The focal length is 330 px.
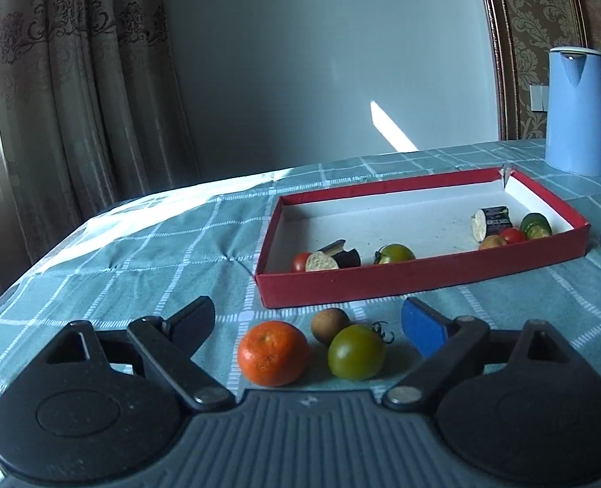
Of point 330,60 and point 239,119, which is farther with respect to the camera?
point 239,119

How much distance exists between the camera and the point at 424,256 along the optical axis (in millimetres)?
296

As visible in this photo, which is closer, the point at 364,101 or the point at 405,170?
the point at 405,170

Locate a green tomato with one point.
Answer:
(357, 352)

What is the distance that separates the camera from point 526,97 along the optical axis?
821 mm

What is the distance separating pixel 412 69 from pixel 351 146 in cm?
36.6

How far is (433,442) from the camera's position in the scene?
0.047 meters

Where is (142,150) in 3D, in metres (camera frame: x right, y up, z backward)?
(-0.600, 0.346, -1.110)

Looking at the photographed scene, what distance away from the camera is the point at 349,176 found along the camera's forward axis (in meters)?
0.564

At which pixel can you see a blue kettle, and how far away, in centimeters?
[577, 111], 37.8 centimeters

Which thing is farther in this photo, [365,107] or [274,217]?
[365,107]

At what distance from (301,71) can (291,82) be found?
0.058 m

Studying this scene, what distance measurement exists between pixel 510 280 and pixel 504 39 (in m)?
0.975

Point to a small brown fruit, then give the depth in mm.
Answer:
(330, 325), 210 mm

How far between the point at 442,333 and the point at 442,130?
112.4 cm

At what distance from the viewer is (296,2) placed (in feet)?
3.147

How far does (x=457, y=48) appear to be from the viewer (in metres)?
0.884

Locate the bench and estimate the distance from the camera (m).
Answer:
(150,259), 0.385 m

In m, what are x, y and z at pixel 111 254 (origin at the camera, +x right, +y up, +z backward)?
(-0.267, -0.019, -0.413)

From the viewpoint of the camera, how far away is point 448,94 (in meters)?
0.973

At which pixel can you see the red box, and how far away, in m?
(424, 277), 0.244 m

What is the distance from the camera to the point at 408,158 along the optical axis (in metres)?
0.622
